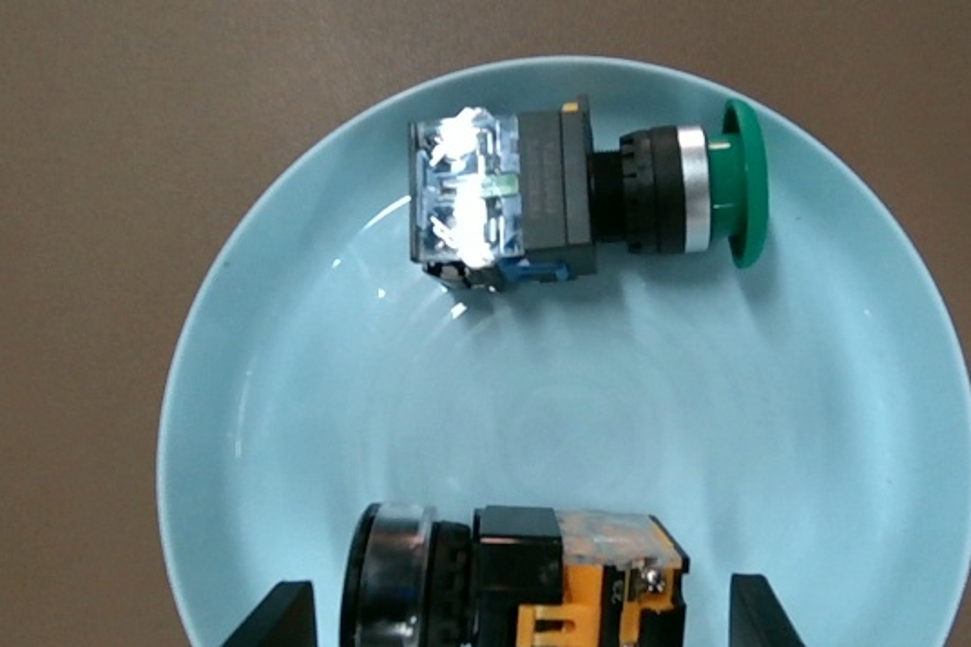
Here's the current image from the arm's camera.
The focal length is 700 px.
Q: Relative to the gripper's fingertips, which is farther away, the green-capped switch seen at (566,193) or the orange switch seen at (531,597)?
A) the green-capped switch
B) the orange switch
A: A) the green-capped switch
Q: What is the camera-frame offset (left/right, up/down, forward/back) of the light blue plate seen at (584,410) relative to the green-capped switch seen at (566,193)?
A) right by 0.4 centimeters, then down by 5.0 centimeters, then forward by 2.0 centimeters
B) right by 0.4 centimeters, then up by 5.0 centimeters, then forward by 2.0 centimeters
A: A) right by 0.4 centimeters, then down by 5.0 centimeters, then forward by 2.0 centimeters
